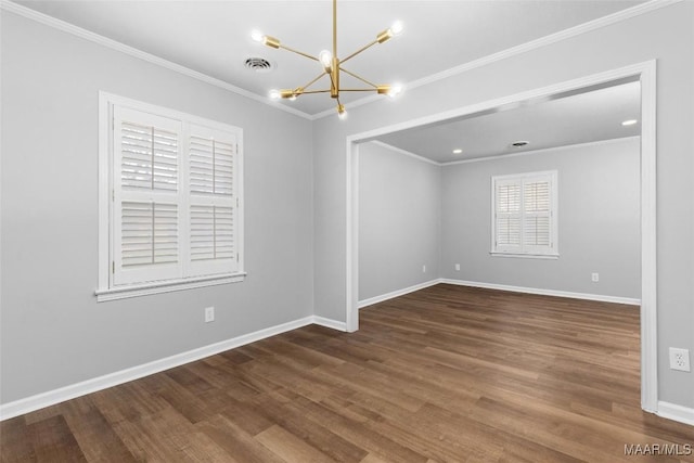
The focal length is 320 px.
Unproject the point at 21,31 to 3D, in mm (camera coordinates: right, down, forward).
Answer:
(-2202, -1348, 2131)

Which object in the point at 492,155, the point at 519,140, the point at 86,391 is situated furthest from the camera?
the point at 492,155

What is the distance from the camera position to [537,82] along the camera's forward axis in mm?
2523

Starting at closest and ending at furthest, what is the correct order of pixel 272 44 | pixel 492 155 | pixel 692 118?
pixel 272 44 → pixel 692 118 → pixel 492 155

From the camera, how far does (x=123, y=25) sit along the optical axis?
232 cm

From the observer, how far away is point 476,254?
22.1 feet

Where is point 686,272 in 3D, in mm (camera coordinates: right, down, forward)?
(2147, 260, 1991)

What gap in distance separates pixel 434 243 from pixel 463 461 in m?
5.61

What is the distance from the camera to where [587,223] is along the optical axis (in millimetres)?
5508

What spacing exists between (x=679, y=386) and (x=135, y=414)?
356 centimetres

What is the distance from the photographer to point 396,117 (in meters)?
3.35

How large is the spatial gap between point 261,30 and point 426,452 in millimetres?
3029

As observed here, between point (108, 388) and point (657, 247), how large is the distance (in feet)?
13.4

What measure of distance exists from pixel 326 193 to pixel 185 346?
7.43 feet

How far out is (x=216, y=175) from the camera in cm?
315

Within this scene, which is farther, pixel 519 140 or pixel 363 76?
pixel 519 140

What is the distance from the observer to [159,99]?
279 centimetres

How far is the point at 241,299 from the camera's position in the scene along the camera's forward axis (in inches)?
133

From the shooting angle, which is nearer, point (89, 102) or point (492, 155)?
point (89, 102)

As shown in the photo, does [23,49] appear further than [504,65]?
No

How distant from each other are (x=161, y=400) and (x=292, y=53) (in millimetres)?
2890

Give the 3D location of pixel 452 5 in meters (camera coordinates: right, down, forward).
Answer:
(0.71, -1.52, 2.12)

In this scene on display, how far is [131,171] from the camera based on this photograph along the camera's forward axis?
259 cm
